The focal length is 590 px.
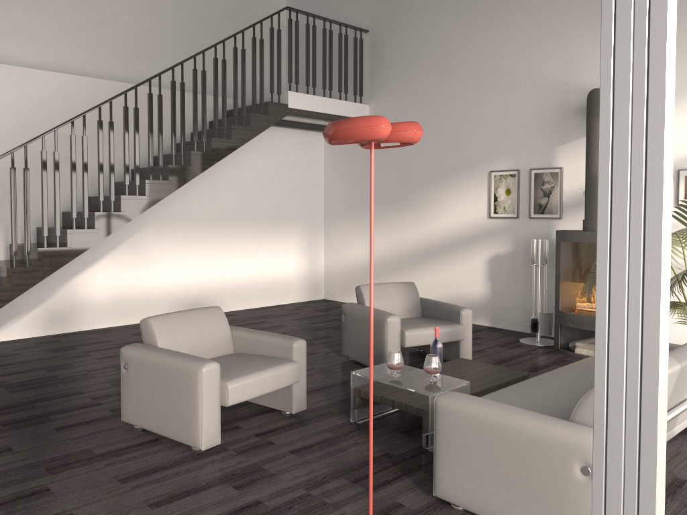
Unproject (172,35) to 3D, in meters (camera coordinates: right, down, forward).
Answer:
(-2.53, -2.94, 8.79)

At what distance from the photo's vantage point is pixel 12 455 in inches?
136

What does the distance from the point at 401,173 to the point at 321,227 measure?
6.04ft

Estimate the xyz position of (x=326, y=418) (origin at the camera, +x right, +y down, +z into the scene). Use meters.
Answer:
(-0.12, 1.27, 4.10)

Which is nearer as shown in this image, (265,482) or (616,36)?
(616,36)

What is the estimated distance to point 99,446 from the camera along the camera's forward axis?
11.8 ft

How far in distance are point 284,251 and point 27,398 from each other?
4.91 metres

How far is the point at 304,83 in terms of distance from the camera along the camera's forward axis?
9.88 meters

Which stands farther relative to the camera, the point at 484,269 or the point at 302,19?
the point at 302,19

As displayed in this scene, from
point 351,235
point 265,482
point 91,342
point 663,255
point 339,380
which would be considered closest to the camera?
point 663,255

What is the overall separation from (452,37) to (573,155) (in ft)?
7.63

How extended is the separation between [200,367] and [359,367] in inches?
89.1

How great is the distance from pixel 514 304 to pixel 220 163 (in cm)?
433

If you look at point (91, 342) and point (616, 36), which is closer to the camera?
point (616, 36)

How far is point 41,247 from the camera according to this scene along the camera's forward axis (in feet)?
19.5

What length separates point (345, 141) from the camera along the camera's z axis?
233 centimetres

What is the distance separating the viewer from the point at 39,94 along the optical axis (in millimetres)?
6658

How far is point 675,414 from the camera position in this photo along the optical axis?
2986 millimetres

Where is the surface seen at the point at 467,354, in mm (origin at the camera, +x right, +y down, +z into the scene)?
(1137, 1101, 5459)

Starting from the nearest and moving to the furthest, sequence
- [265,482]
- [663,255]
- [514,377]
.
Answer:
1. [663,255]
2. [265,482]
3. [514,377]

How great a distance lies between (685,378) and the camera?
3030 millimetres

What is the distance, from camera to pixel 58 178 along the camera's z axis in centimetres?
589

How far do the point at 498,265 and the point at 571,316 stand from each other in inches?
59.4
